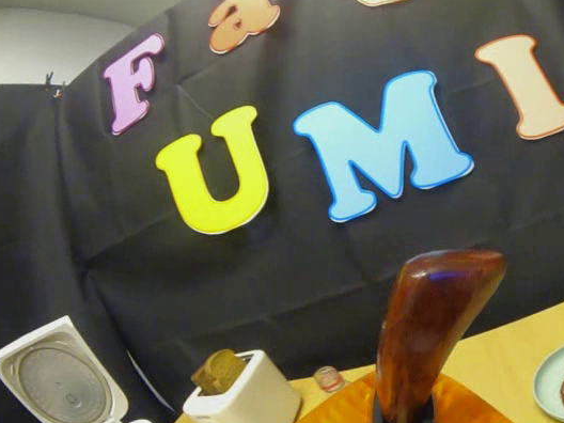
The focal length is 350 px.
Looking at the surface at x=380, y=138 and the wooden spoon at x=425, y=332, the camera sits closer to the wooden spoon at x=425, y=332.
Looking at the surface at x=278, y=107 and the chopstick holder at x=247, y=407, the camera sits closer to the chopstick holder at x=247, y=407.
Looking at the surface at x=363, y=108 and the surface at x=347, y=412, the camera sits closer to the surface at x=347, y=412.
Looking through the camera, the surface at x=296, y=314 is about 814 millimeters away.
The z-distance from the camera to the surface at x=176, y=209 is 921 millimeters.
Looking through the camera, the surface at x=241, y=324 is about 881 millimeters away.
